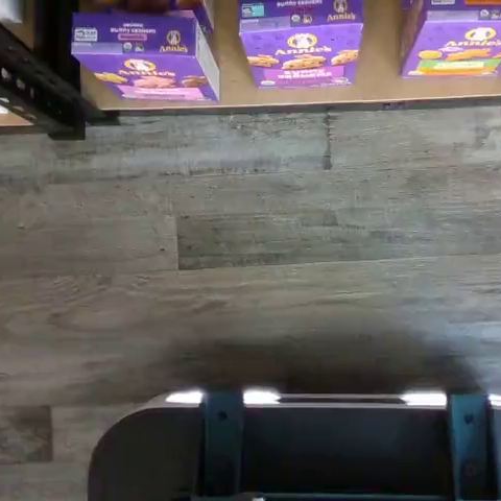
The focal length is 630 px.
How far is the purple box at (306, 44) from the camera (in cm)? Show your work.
Actual size: about 13.8 cm
Endpoints: (243, 44), (360, 44)
Apparent size = 360 - 243 = 117 px
Distance from the camera = focal length * actual size / apparent size = 630 * 13.8 / 117 = 74.3 cm
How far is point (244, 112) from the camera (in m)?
0.971
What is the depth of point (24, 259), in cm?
96.7
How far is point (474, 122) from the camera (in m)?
0.961
